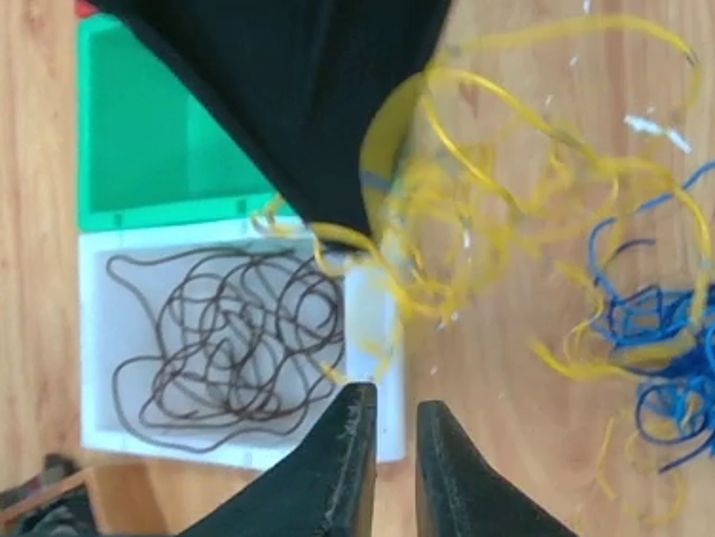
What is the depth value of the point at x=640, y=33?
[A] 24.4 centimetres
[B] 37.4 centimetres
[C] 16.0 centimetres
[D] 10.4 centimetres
B
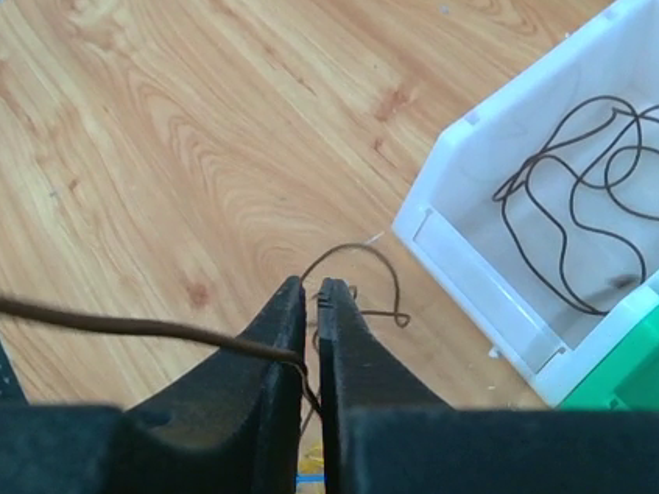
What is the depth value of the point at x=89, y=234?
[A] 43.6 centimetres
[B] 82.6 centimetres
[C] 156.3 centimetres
A
